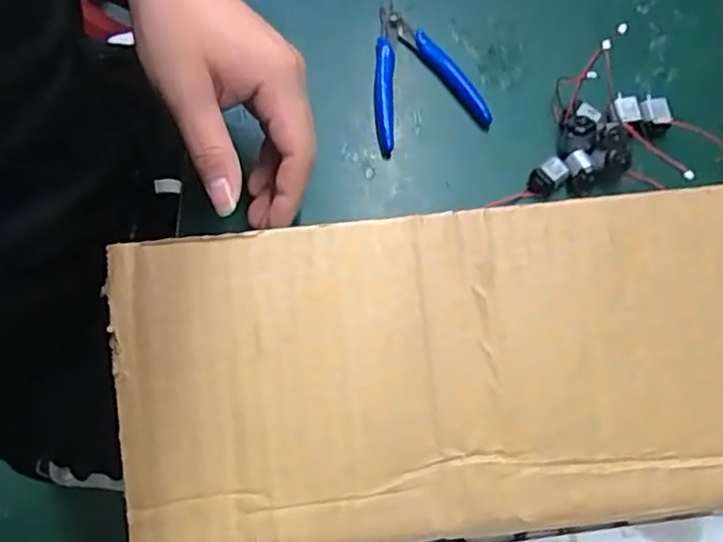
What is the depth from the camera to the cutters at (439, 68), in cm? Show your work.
Edges: (388, 3), (388, 159)
Actual size across the line of sight ≈ 11.2 cm
Apparent size = 159 − 3 = 156 px
Focal length ≈ 670 px
Depth = focal length × actual size / apparent size = 670 × 11.2 / 156 = 48.1 cm
